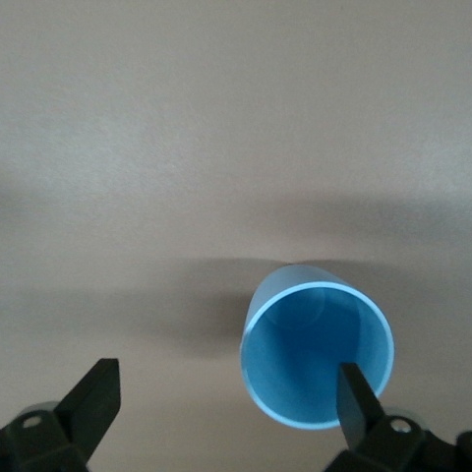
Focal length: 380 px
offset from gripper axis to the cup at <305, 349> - right by 4.7 cm, down by 2.3 cm
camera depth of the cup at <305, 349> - 26.5 cm
